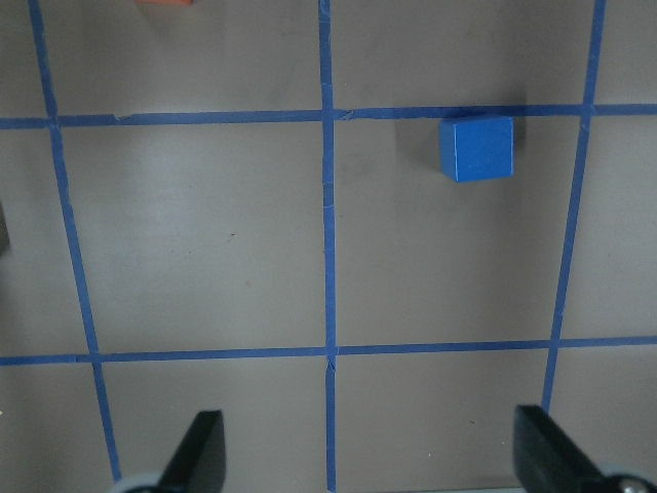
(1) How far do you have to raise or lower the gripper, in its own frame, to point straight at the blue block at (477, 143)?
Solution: Up 11.6 cm
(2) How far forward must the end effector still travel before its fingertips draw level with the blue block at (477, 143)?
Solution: 24.5 cm
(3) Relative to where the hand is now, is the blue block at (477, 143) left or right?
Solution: Right
